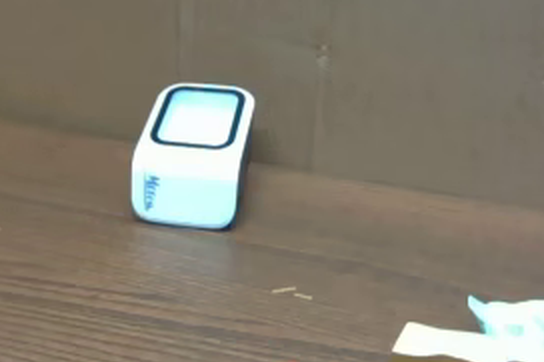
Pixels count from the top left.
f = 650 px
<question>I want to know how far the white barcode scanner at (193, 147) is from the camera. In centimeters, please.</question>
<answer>53.6 cm.</answer>
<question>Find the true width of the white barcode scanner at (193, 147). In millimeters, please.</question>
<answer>About 88 mm across.</answer>
